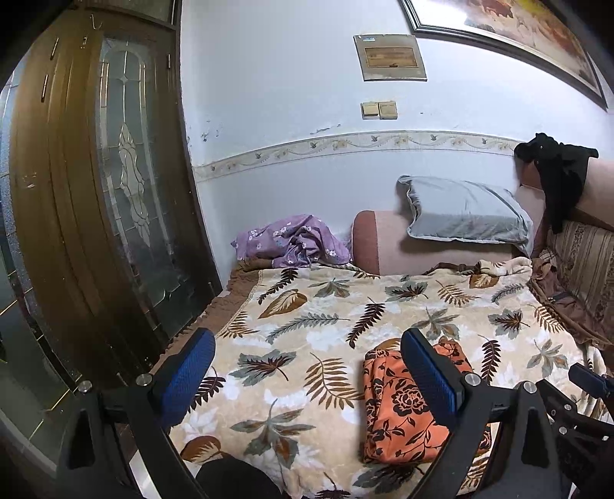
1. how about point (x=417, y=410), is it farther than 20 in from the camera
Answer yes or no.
no
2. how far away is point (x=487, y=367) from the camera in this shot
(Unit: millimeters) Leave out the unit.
398
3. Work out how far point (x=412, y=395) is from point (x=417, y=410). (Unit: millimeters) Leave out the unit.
35
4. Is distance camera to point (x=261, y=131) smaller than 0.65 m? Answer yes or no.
no
